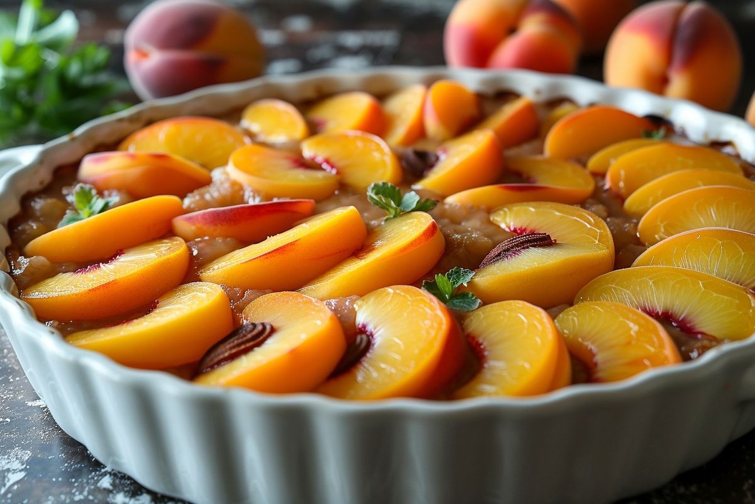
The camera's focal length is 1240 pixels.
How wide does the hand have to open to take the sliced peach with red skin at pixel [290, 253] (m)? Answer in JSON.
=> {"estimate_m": 0.02}
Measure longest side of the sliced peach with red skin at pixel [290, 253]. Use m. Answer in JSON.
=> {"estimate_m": 0.07}
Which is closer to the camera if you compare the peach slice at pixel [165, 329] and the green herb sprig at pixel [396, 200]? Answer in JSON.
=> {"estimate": "peach slice"}
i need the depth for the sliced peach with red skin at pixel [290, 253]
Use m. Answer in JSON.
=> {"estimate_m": 0.47}
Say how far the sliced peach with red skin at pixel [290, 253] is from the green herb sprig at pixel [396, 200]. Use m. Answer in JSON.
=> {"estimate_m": 0.06}
